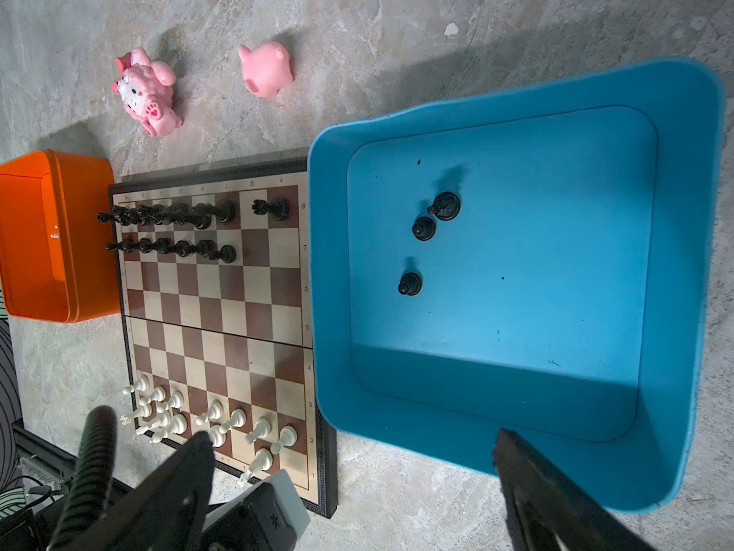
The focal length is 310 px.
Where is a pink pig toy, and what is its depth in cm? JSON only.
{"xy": [143, 87], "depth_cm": 28.3}
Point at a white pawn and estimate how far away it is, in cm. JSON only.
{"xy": [286, 435], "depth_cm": 27.0}
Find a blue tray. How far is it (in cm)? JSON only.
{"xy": [543, 339], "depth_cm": 19.5}
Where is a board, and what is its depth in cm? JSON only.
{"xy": [216, 320], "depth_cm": 30.4}
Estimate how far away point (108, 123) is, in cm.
37.3
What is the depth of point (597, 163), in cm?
17.4
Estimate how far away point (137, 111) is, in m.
0.296
